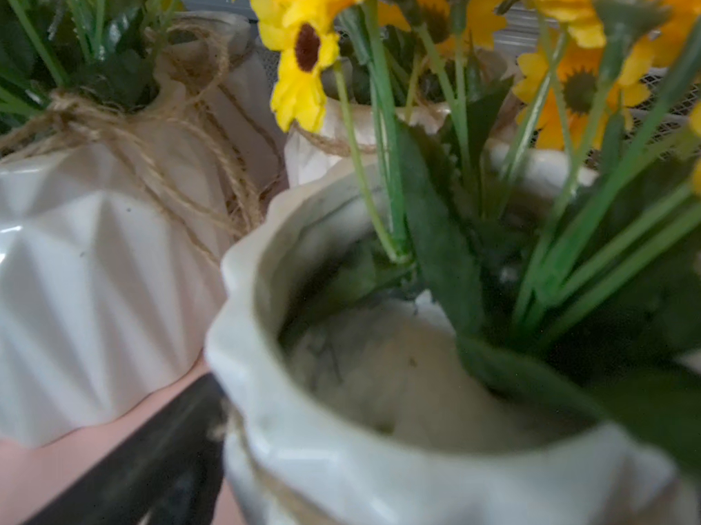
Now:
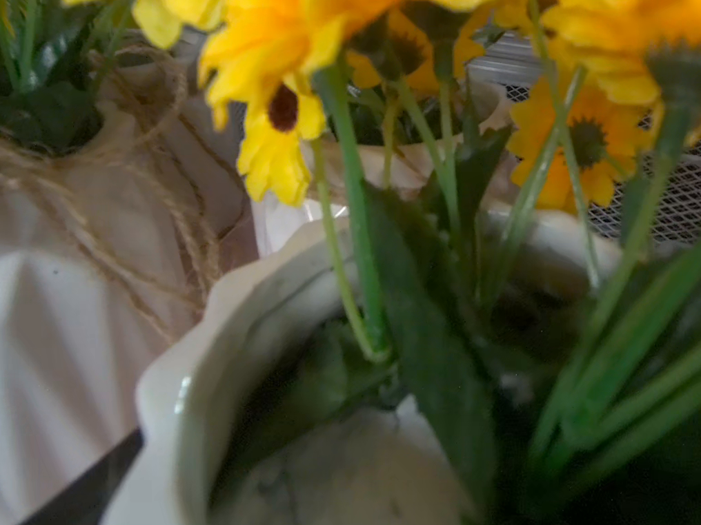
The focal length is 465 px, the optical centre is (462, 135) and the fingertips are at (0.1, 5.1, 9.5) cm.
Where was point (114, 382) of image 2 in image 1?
[177, 303]
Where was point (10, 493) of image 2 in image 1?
[100, 388]
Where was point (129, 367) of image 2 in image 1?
[187, 291]
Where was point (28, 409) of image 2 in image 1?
[111, 320]
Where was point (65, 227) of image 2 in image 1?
[135, 172]
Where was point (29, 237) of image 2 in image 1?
[107, 180]
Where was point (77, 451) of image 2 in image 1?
[149, 359]
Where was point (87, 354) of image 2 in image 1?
[155, 279]
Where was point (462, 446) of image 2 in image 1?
[461, 309]
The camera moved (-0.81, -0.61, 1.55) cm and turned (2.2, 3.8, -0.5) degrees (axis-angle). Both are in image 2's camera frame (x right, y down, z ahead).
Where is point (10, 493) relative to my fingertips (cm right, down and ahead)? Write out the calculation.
Match in image 1: (100, 388)
Lens distortion: small
Corrected for the turn = (100, 388) rotated by (-2.2, -3.8, 0.5) degrees = (36, 424)
Disparity in y = 424 - 493 = -69 px
Pixels from centre = 424 - 135 = 289 px
Depth = (focal length · move down - pixels from centre · move ahead) / disparity = (465 · (-0.61) - 289 · 1.55) / (-69) = (-283.65 - 447.95) / (-69) = -731.6 / (-69) = 10.6 cm
Right of the camera ≈ -10.3 cm
Down from the camera ≈ 7.7 cm
Offset = (right, down, depth) - fingertips = (-10.3, 7.7, 10.6) - (0.1, 5.1, 9.5) = (-10.4, 2.6, 1.1) cm
If I closed now, would that point be between the fingertips? no
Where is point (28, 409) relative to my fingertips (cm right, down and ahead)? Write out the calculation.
Match in image 1: (111, 320)
Lens distortion: small
Corrected for the turn = (111, 320) rotated by (-2.2, -3.8, 0.5) degrees = (52, 349)
Disparity in y = 349 - 409 = -60 px
Pixels from centre = 349 - 135 = 214 px
Depth = (focal length · move down - pixels from centre · move ahead) / disparity = (465 · (-0.61) - 214 · 1.55) / (-60) = (-283.65 - 331.7) / (-60) = -615.35 / (-60) = 10.3 cm
Right of the camera ≈ -9.6 cm
Down from the camera ≈ 5.7 cm
Offset = (right, down, depth) - fingertips = (-9.6, 5.7, 10.3) - (0.1, 5.1, 9.5) = (-9.7, 0.6, 0.8) cm
If I closed now, would that point be between the fingertips? no
